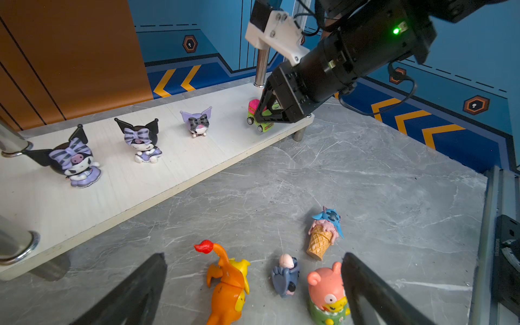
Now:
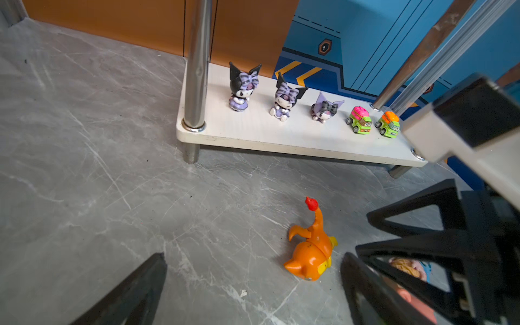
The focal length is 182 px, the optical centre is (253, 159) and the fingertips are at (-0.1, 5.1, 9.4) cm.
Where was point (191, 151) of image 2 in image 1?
[47, 268]
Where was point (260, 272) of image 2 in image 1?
out of view
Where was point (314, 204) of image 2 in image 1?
[206, 247]
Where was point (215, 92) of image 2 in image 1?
[51, 176]
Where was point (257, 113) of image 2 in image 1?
[119, 171]
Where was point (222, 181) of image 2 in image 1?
[112, 271]
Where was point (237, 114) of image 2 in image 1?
[89, 189]
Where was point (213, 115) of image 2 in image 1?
[50, 213]
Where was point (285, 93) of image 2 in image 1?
[135, 138]
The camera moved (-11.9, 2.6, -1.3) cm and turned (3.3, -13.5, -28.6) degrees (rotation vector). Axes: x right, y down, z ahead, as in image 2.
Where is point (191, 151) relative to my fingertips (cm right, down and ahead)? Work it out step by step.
Match in image 1: (47, 268)
Lens distortion: small
Corrected for the turn = (47, 268) rotated by (-3.3, 13.5, 28.6) degrees = (100, 175)
Disparity in x = 100 - 191 = -91 px
Pixels from centre = 100 - 253 = -153 px
Depth = (focal length × move right - pixels from centre × move ahead) / disparity = (182 × (-11.9) - (-153) × (-1.3)) / (-91) = (-2165.8 - 198.9) / (-91) = -2364.7 / (-91) = 26.0 cm
Right of the camera = (x - centre x) × depth / focal length = (191 - 253) × 26.0 / 182 = -8.9 cm
Down from the camera = (y - centre y) × depth / focal length = (151 - 159) × 26.0 / 182 = -1.1 cm
Offset = (right, down, depth) - fingertips = (-8.9, -1.1, 26.0) - (-0.1, 5.1, 9.4) = (-8.8, -6.2, 16.6) cm
Would closing now pinch that exact spot? no
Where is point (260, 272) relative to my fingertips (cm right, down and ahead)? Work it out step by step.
Match in image 1: out of view, so can't triangulate
Depth ≈ 21.6 cm
Right of the camera ≈ 0.8 cm
Down from the camera ≈ 12.6 cm
Offset = (right, down, depth) - fingertips = (0.8, 12.6, 21.6) - (-0.1, 5.1, 9.4) = (0.9, 7.5, 12.2) cm
Would closing now pinch that exact spot? no
